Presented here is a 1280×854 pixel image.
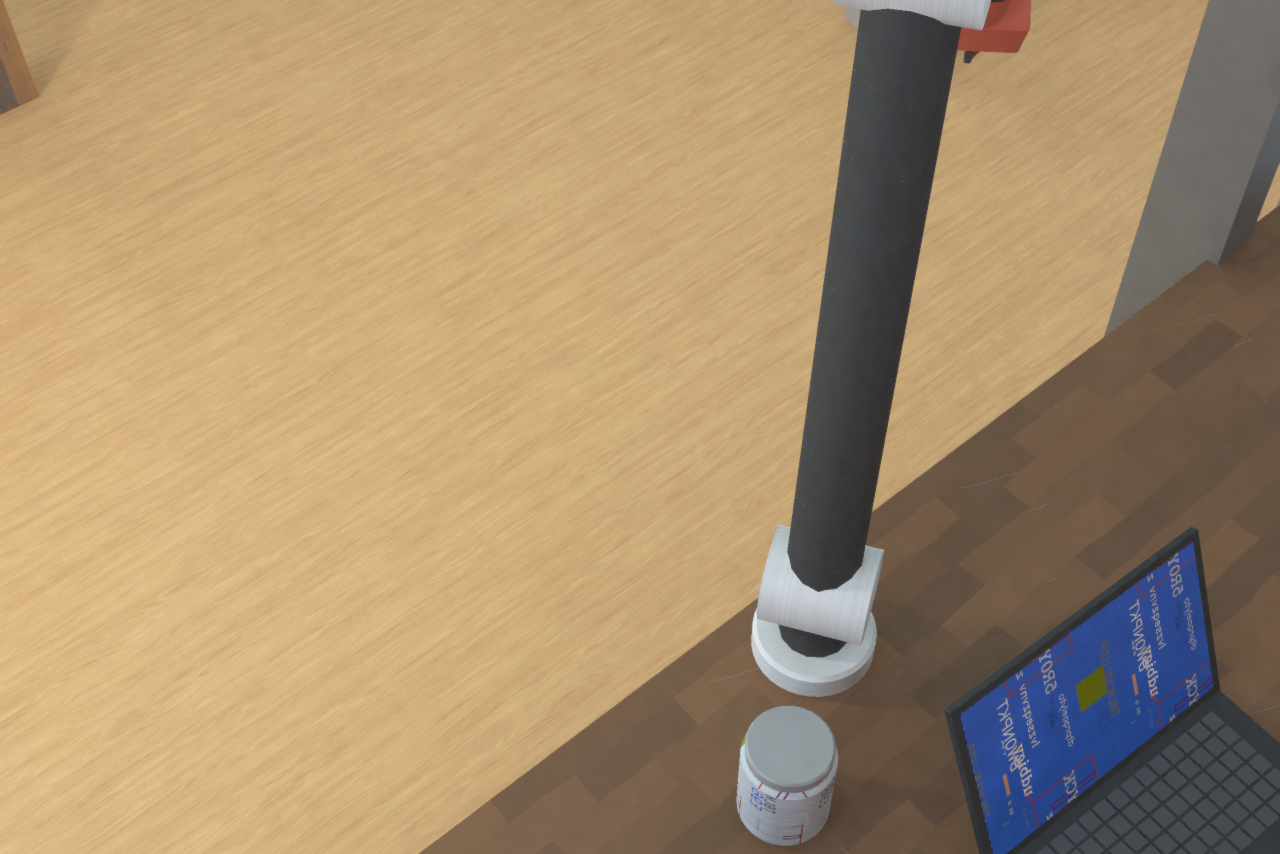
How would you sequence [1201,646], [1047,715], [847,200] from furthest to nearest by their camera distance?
1. [1201,646]
2. [1047,715]
3. [847,200]

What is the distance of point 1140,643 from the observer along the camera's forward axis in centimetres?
146.7

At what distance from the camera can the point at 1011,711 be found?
1.391 metres

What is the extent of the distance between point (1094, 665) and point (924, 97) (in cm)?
58.7

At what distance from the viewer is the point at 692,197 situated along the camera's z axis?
310.9cm

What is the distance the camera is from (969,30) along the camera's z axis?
1.518 metres

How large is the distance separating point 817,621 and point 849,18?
2247 mm

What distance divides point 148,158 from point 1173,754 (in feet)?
7.897

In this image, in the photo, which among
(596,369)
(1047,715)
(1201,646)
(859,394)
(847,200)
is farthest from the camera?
(596,369)

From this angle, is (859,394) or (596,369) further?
(596,369)

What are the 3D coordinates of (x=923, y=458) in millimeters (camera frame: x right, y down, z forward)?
(478, 53, 2687)

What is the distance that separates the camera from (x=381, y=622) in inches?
97.95

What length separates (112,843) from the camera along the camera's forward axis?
225.6 cm

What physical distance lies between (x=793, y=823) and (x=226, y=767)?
1175mm

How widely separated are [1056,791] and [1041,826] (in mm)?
35

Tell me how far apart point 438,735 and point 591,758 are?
879 millimetres

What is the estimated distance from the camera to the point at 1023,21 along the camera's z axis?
59.43 inches

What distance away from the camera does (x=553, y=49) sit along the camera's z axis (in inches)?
134.39

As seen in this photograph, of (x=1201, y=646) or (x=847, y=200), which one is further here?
(x=1201, y=646)

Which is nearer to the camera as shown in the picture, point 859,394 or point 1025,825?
point 859,394

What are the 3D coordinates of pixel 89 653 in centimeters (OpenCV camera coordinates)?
(-84.8, 34.9, 245.7)

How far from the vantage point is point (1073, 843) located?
1.457m

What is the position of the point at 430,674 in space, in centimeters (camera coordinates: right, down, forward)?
(-31.9, 37.7, 242.7)
